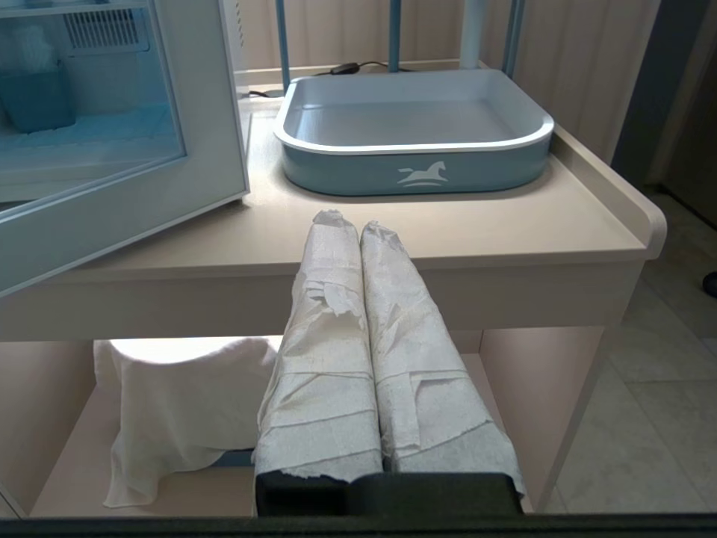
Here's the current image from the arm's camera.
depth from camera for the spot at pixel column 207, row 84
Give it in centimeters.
48 cm
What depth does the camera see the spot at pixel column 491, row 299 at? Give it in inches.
20 in
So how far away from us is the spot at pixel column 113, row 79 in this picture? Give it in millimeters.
685 mm
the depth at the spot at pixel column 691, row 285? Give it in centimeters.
184 cm
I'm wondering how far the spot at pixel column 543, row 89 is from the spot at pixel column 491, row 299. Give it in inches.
30 in
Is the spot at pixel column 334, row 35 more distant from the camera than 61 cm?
yep
